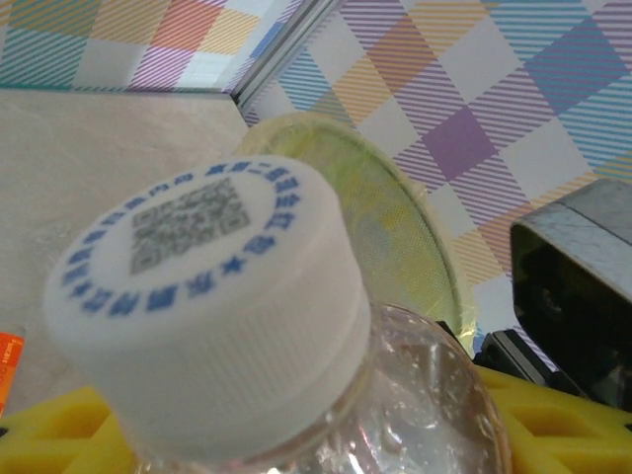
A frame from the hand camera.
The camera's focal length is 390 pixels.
Not the length, the width: how wide is the white cap near [197, 296]?
39 mm
